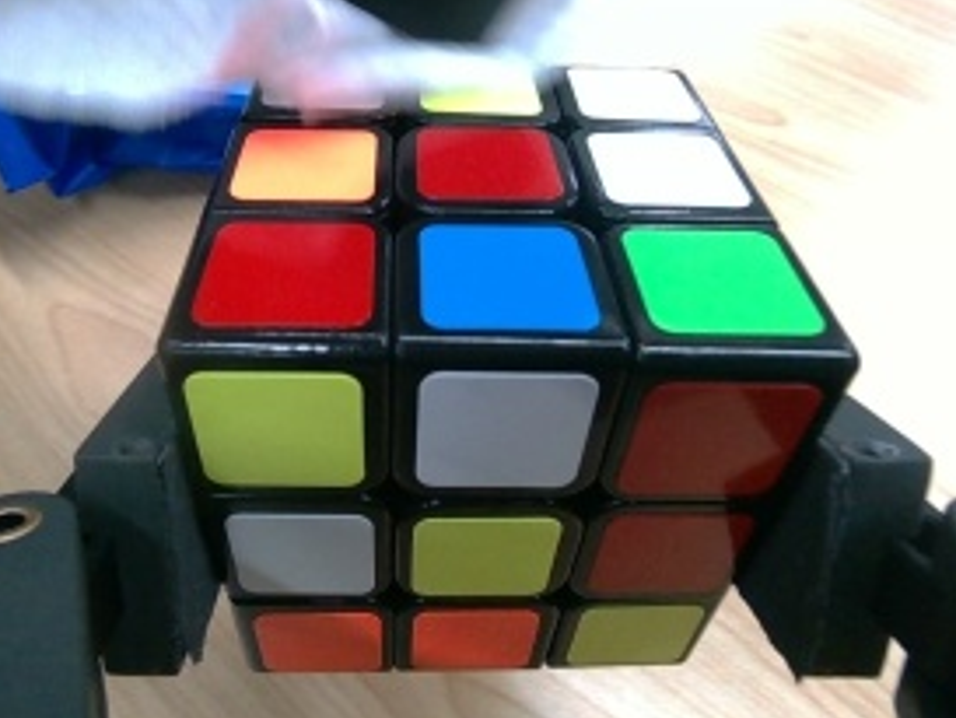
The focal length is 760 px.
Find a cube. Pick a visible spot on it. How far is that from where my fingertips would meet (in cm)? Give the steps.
Where the fingertips would meet: pixel (460, 373), depth: about 11.2 cm
Cube: pixel (502, 383), depth: about 5.4 cm
Ahead = object depth - fingertip depth = 5.4 - 11.2 = -5.8 cm
Right of the fingertips: about -0.2 cm
Down from the fingertips: about -0.3 cm
Distance = sqrt(ahead^2 + right^2 + down^2) = sqrt((-5.8)^2 + (-0.2)^2 + (-0.3)^2) = 5.8 cm
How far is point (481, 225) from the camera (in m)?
0.06
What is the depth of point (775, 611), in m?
0.07
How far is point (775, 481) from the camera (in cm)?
6.2
